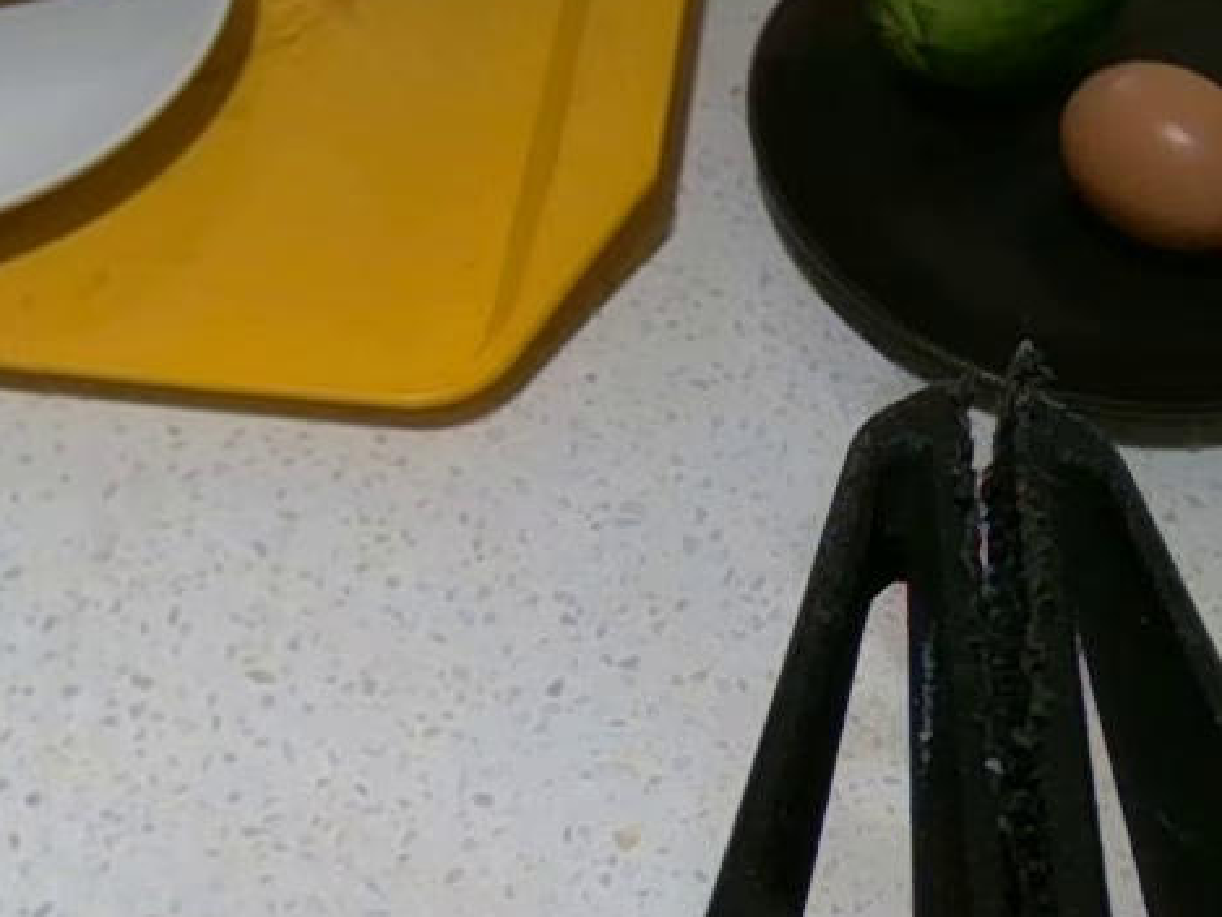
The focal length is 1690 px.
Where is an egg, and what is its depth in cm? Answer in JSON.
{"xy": [1160, 134], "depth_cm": 42.7}
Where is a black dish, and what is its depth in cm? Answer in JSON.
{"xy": [952, 246], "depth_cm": 44.4}
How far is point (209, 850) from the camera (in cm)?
34.4
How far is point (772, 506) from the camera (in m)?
0.405
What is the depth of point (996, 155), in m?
0.467
